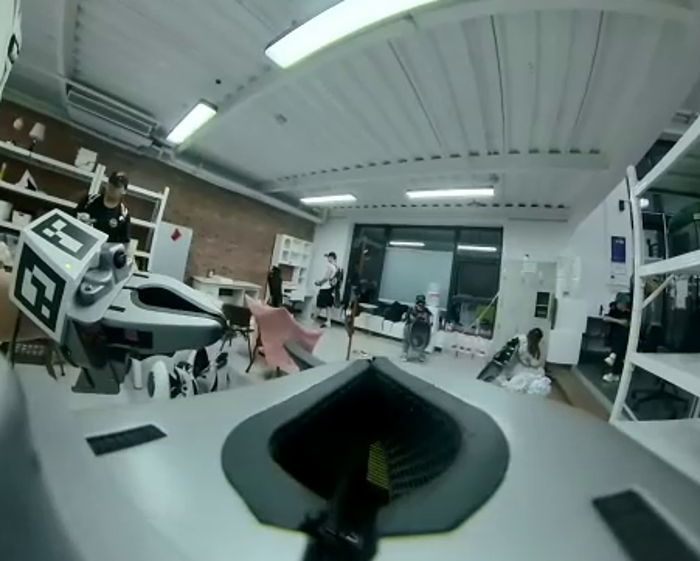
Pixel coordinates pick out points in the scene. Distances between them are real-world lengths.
Compute the norm of the vector from point (393, 264) to point (367, 353).
Answer:
1.92 m
Compute the norm of the vector from point (578, 305) to point (197, 272).
Answer:
6.64 m
Compute the norm of the vector from point (165, 170) to point (531, 289).
Answer:
6.50 m
More than 7 m between the camera and point (393, 264)? Reply YES or NO.
Answer:
NO
hey which is further back, point (197, 272) or point (578, 305)
Answer:
point (197, 272)
Under 2.5 m from the camera, point (531, 289)? Reply YES or NO.
Answer:
NO
